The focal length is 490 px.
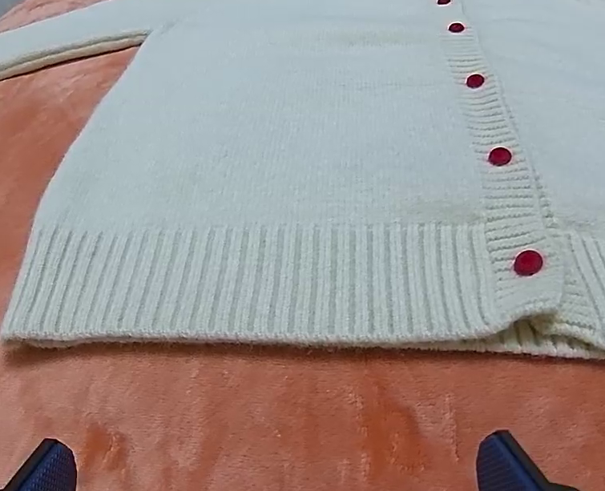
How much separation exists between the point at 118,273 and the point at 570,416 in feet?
0.65

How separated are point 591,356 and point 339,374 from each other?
10.4cm

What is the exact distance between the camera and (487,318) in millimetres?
178

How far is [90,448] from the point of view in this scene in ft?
0.53

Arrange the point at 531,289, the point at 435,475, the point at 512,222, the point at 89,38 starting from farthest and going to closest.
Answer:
the point at 89,38
the point at 512,222
the point at 531,289
the point at 435,475

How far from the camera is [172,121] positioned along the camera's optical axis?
292mm

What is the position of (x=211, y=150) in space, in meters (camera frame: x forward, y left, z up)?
(0.268, 0.050, 0.053)

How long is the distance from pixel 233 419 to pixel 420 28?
0.33m

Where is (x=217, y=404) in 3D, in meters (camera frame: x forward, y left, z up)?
(0.175, 0.031, -0.059)

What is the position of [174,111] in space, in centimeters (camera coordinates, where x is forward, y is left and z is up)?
(29.9, 8.0, 8.6)

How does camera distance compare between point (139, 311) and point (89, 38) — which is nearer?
point (139, 311)

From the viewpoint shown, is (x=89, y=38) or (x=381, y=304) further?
(x=89, y=38)

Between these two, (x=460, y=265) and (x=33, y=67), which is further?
(x=33, y=67)

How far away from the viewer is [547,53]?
33.9 cm

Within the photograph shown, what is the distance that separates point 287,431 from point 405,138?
0.552 ft

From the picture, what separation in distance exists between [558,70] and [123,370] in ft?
1.14

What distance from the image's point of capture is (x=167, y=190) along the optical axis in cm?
24.8

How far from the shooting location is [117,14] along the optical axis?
445 millimetres

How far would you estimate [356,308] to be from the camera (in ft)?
0.62

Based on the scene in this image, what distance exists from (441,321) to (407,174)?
0.09 m

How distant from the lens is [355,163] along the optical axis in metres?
0.25

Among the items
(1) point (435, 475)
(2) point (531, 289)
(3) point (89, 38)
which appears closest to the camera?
(1) point (435, 475)

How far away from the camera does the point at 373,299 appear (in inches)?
7.61
